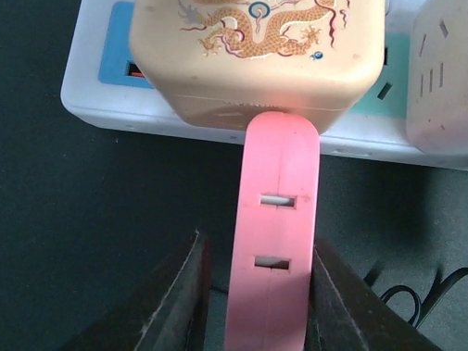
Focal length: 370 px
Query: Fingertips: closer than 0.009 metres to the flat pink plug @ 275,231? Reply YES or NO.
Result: NO
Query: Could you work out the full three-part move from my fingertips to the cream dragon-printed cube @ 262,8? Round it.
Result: right: 0.00 metres, then up: 0.06 metres, then forward: 0.01 metres
